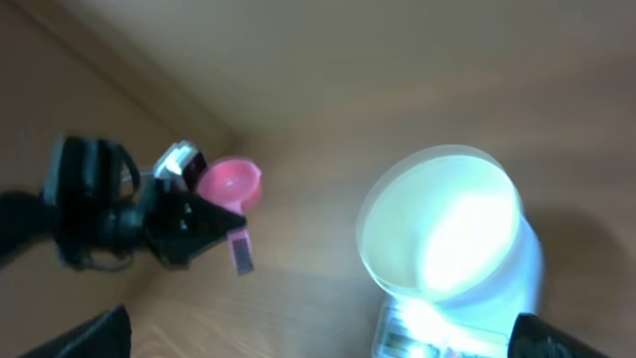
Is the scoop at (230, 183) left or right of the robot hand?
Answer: Left.
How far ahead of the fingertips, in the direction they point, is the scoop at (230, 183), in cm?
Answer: 36.3 centimetres.
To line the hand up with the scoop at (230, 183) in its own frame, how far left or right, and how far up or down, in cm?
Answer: Left 11.3 centimetres, down 12.2 centimetres.
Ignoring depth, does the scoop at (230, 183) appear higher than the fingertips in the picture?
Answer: Yes.
